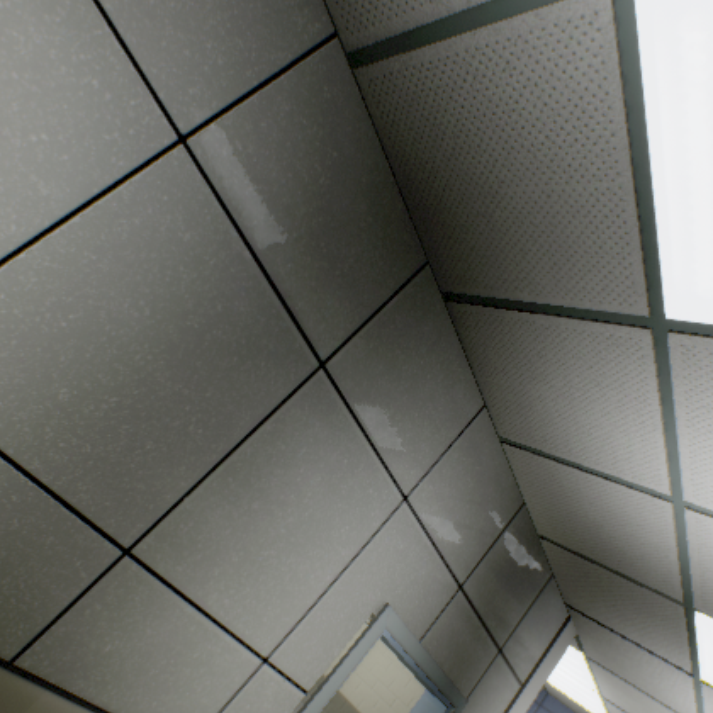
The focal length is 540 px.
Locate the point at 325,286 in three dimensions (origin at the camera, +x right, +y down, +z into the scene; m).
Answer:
(-0.12, -0.26, 2.18)

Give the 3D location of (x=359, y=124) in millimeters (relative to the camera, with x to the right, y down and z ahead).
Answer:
(13, -846, 2155)

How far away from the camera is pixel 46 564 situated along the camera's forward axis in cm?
168

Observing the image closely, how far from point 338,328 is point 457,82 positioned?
3.10ft

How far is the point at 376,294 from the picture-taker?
2.35 m

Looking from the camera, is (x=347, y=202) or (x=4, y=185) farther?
(x=347, y=202)

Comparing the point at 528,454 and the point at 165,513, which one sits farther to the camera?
the point at 528,454

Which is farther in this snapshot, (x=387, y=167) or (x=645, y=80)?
(x=387, y=167)

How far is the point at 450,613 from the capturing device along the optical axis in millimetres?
3152

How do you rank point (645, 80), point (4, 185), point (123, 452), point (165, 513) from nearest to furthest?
point (645, 80) < point (4, 185) < point (123, 452) < point (165, 513)

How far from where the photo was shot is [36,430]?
5.31 feet

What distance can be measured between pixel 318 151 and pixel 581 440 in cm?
172

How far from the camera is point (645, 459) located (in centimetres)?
229

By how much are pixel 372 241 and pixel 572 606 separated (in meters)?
3.40

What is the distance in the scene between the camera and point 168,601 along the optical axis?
197 centimetres

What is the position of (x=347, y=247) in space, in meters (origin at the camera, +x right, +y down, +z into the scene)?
(-0.03, -0.42, 2.21)

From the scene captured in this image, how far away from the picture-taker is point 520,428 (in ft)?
9.33

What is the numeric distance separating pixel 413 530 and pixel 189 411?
1.45m

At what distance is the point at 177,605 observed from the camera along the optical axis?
199cm

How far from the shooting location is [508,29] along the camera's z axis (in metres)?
1.58

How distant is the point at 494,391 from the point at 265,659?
5.57 feet

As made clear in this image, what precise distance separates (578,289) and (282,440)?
125 cm

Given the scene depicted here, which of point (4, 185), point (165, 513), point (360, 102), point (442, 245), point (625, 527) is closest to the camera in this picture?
point (4, 185)
